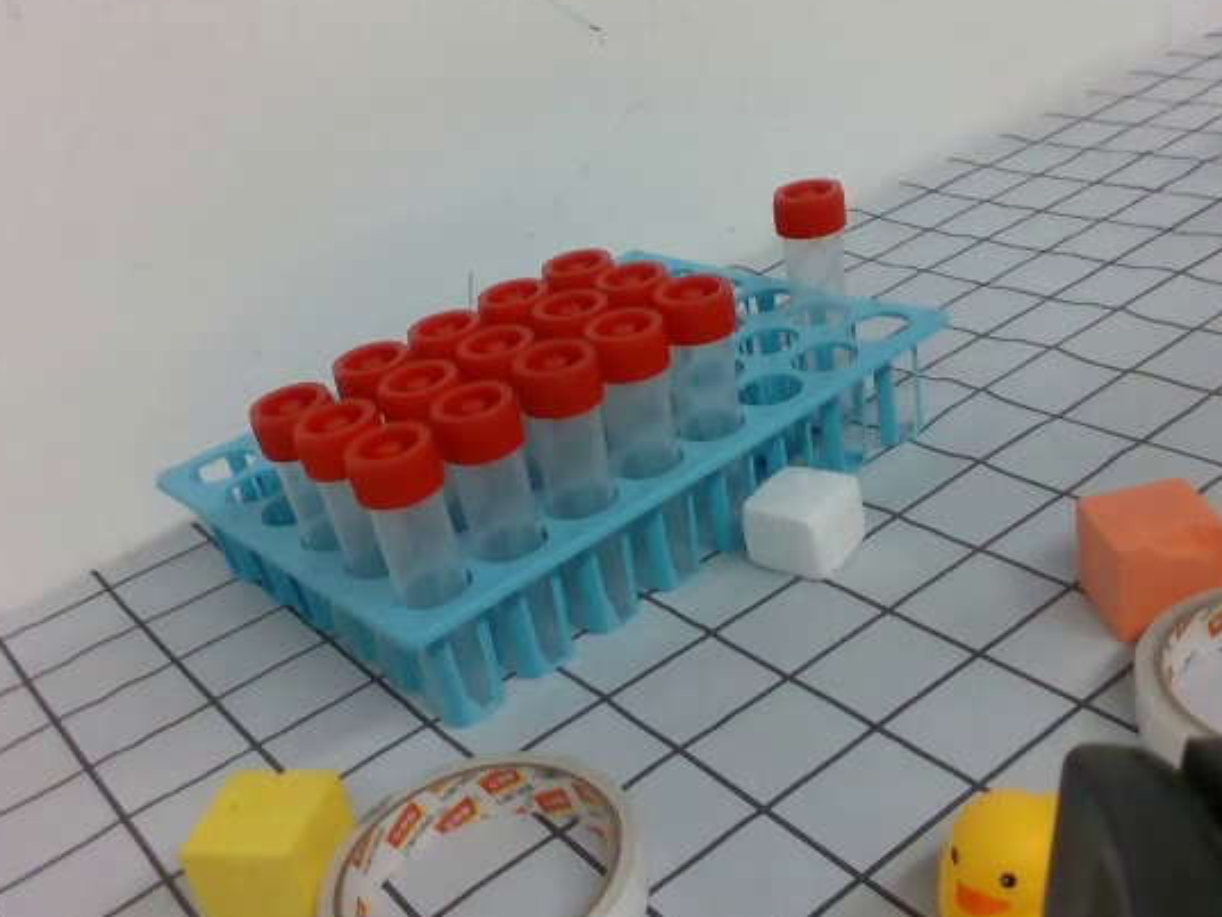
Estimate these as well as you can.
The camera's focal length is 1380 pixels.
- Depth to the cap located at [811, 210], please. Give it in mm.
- 546 millimetres or so.
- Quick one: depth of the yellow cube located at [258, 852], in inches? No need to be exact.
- 15 inches from the camera.
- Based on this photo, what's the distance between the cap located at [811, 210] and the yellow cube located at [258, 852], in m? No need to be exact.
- 0.32 metres
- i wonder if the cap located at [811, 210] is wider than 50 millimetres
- no
